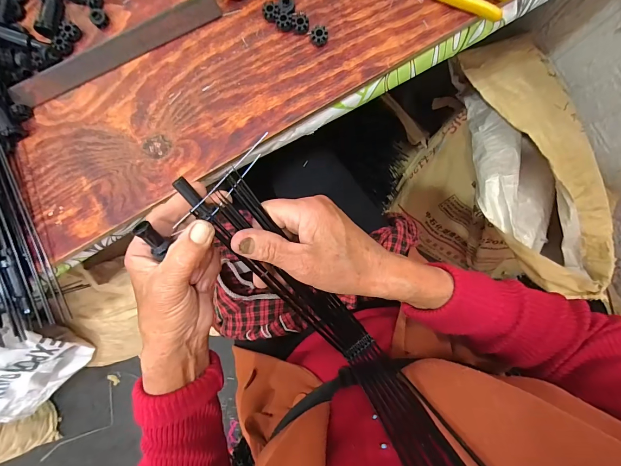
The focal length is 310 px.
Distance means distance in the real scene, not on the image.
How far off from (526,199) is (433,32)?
36.6 centimetres

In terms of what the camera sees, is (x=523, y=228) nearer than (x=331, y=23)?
No

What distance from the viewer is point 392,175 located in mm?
1042

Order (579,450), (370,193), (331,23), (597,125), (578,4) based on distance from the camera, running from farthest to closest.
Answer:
(370,193) → (597,125) → (578,4) → (331,23) → (579,450)

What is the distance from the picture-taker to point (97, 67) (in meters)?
0.36

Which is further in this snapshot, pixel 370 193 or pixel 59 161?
pixel 370 193

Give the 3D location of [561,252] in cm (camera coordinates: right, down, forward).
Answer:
(43.3, 3.4, 52.8)

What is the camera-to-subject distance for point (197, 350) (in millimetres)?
274

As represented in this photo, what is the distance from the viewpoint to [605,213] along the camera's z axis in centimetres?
48.8

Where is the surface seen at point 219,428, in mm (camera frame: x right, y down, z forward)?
(-92, 197, 308)

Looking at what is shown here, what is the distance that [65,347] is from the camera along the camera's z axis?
2.508 ft

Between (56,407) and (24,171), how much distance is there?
1279 millimetres

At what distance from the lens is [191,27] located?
360 mm

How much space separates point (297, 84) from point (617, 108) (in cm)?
68.6

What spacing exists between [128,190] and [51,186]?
0.316 feet

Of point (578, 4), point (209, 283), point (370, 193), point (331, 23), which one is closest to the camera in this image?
point (209, 283)

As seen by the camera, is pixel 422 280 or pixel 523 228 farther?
pixel 523 228

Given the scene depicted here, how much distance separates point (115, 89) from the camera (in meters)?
0.36

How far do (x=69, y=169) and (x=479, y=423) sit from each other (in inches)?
18.51

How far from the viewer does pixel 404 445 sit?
0.20 metres

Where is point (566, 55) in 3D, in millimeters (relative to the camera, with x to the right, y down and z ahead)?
(542, -377, 648)

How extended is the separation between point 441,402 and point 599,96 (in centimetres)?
77.9

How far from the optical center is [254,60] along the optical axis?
35.7 cm
